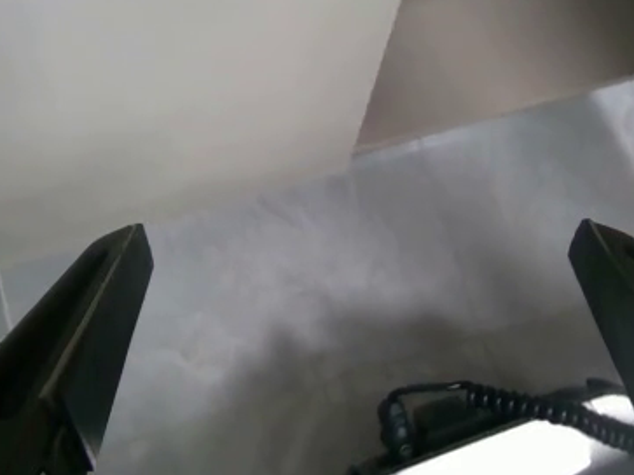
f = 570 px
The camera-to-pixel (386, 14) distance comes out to 34.2 cm.
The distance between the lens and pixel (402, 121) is 67.7 cm.
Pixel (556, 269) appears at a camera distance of 72.0 cm.
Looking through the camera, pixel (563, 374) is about 69.8 cm away.
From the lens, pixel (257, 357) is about 67.2 cm away.
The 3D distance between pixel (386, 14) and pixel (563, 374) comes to 53.7 cm.
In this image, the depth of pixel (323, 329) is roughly 68.3 cm.
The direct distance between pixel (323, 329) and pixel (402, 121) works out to 26.3 cm.
